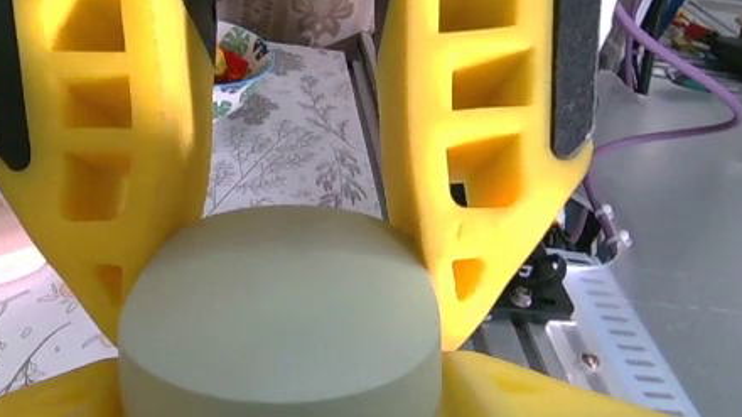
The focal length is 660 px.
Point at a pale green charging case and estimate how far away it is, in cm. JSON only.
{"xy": [277, 392], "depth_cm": 6.6}
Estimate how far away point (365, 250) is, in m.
0.090
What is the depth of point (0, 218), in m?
0.362
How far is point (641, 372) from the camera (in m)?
0.375
